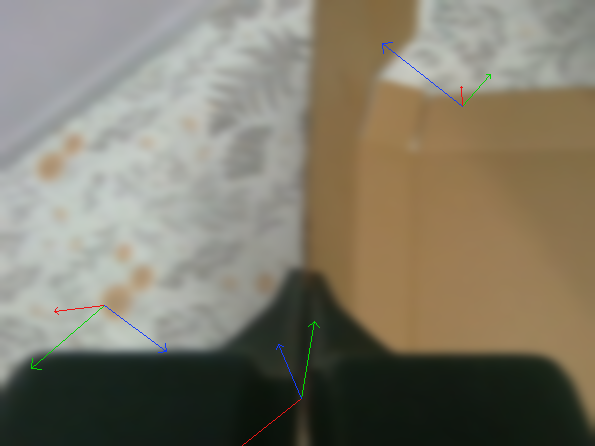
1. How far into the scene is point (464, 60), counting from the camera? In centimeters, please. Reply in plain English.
It's roughly 40.2 cm from the lens.
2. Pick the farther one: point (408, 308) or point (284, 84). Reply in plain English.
The farther one is point (284, 84).
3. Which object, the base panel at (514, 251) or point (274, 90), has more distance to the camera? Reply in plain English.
I think point (274, 90).
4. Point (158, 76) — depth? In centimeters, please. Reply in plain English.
Maybe 49.8 cm.
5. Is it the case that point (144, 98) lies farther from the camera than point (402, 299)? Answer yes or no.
Yes
